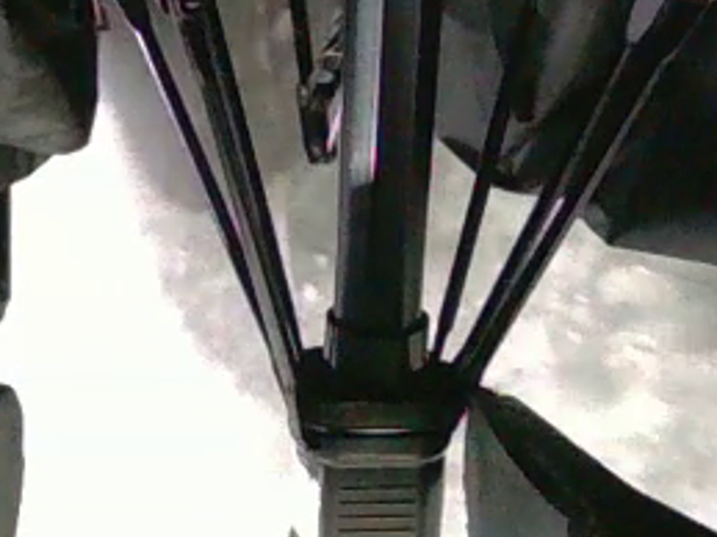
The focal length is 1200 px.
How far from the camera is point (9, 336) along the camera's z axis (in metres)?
0.422

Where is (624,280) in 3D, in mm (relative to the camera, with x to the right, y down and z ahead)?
(43, 2, 198)

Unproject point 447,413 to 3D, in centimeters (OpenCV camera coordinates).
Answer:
(1.0, 1.6, 13.3)

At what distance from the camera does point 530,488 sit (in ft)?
0.355

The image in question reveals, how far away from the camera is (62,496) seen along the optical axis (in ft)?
1.280

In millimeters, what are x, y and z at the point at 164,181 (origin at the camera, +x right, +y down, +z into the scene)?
(-53, -23, 321)

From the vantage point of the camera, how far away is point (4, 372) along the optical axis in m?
0.428

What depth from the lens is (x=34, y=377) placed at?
1.328 feet

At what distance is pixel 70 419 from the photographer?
1.248 ft

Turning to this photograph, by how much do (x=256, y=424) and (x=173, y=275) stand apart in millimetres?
54

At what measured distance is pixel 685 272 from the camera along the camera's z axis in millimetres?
188

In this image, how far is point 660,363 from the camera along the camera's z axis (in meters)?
0.193

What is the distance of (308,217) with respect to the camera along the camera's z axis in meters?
0.257

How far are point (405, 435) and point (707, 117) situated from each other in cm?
7.0
